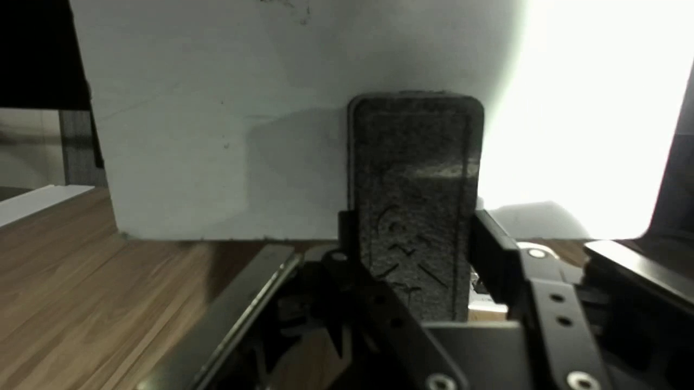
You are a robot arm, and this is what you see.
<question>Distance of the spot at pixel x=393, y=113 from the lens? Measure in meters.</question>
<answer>0.151</answer>
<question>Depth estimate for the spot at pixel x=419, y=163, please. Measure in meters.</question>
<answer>0.155</answer>
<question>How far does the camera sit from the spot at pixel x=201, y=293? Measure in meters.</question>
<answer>0.689</answer>
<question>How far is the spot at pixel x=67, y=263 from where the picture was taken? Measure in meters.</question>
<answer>0.748</answer>
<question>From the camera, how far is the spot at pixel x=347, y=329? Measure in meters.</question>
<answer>0.104</answer>
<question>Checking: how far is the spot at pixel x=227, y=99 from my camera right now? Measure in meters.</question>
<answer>0.204</answer>
